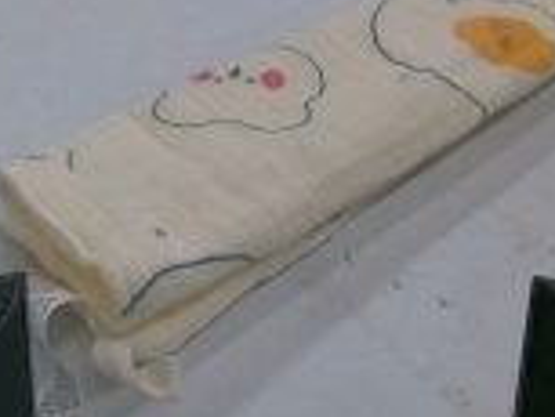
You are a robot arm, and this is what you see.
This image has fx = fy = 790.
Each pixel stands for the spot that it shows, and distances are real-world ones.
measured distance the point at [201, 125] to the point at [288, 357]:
7 centimetres
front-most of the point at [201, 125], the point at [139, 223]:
the point at [139, 223]
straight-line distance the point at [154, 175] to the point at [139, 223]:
2 centimetres
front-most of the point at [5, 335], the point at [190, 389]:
the point at [5, 335]
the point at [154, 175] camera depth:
22 centimetres
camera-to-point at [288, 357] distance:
21 centimetres
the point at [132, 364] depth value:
18 centimetres
